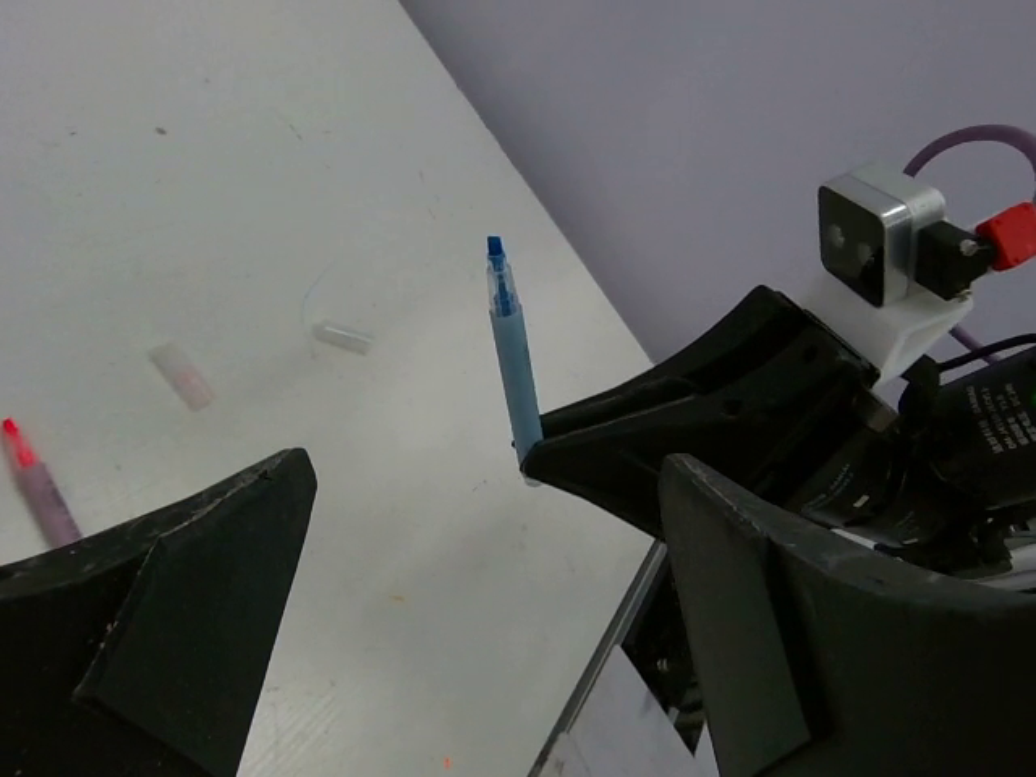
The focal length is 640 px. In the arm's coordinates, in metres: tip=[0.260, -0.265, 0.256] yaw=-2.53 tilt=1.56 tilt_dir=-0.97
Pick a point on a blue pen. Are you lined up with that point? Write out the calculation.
Blue pen: at (505, 308)
Where the gripper would land if lowered straight down: (157, 669)
Offset right in the image ≈ 0.015 m
Offset up in the image ≈ 0.070 m
Image right, in the arm's axes = (cos(yaw), sin(yaw)) = (cos(-2.53), sin(-2.53)) = (-0.819, -0.574)
Image up, in the arm's axes = (-sin(yaw), cos(yaw)) = (0.574, -0.819)
Move = offset right × image right + offset up × image up = 0.015 × (-0.819, -0.574) + 0.070 × (0.574, -0.819) = (0.028, -0.066) m
Goal = tip + move = (0.260, -0.265) + (0.028, -0.066) = (0.288, -0.331) m
Distance to move = √(0.028² + (-0.066)²) = 0.072 m
Lined up (within 0.02 m)? 0.072 ≥ 0.02, so no
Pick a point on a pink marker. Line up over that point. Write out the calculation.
Pink marker: at (38, 486)
Where the gripper would land if lowered straight down: (157, 669)
Offset right in the image ≈ -0.077 m
Offset up in the image ≈ 0.063 m
Image right, in the arm's axes = (cos(yaw), sin(yaw)) = (cos(-2.53), sin(-2.53)) = (-0.819, -0.574)
Image up, in the arm's axes = (-sin(yaw), cos(yaw)) = (0.574, -0.819)
Move = offset right × image right + offset up × image up = -0.077 × (-0.819, -0.574) + 0.063 × (0.574, -0.819) = (0.099, -0.007) m
Goal = tip + move = (0.260, -0.265) + (0.099, -0.007) = (0.359, -0.272) m
Distance to move = √(0.099² + (-0.007)²) = 0.099 m
Lined up to begin with (within 0.02 m)? 0.099 ≥ 0.02, so no
